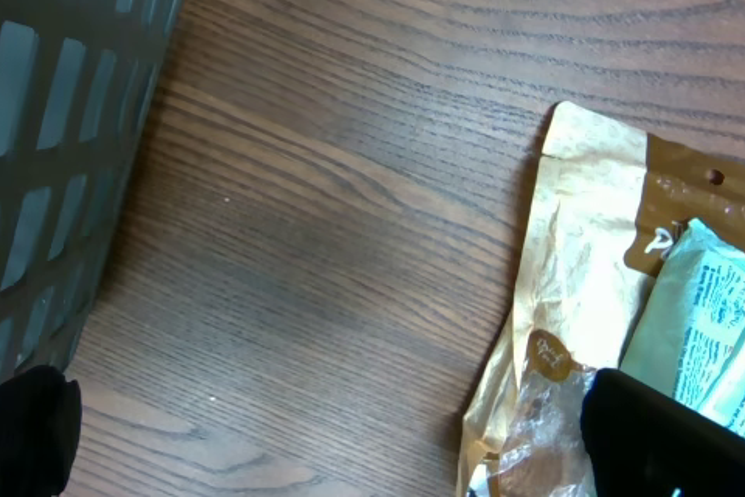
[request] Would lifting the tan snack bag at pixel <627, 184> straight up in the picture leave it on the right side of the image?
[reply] yes
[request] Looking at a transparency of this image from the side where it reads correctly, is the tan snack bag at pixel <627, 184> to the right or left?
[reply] right
